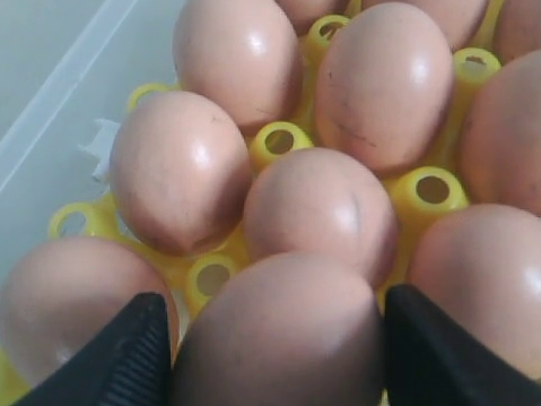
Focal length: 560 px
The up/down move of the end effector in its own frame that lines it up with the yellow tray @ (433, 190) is 13 mm up.
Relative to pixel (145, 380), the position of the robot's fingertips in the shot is higher.
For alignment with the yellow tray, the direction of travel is right.
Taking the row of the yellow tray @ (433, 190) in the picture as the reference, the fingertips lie below it.
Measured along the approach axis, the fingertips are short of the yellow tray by 49 mm.
